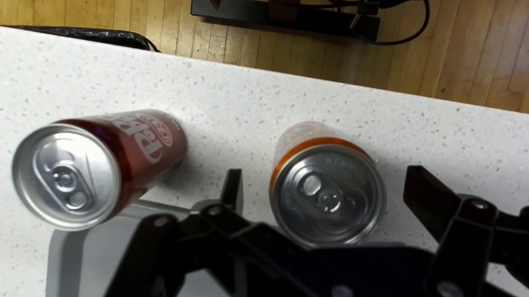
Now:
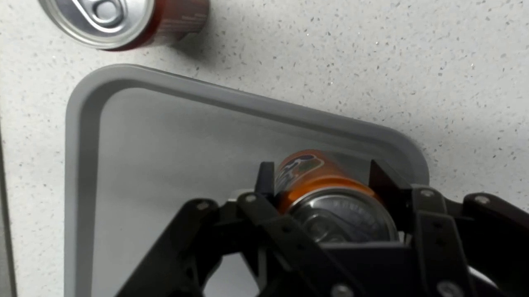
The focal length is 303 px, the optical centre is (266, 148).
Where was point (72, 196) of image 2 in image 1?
out of view
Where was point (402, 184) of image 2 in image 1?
on the gripper
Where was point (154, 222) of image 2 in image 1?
out of view
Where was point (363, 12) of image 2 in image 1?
hidden
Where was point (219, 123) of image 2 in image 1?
hidden
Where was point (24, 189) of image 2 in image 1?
out of view
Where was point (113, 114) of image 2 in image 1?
[98, 242]
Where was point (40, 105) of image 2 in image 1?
[29, 237]
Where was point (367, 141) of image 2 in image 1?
hidden
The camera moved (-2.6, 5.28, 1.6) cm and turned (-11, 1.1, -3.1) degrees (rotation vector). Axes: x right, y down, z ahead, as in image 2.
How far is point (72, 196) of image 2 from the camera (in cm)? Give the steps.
Same point in image 1: out of view, so can't triangulate
Depth ≈ 27.6 cm
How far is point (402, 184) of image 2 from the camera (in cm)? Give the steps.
Same point in image 1: it moves with the camera, so can't triangulate
Depth ≈ 13.7 cm
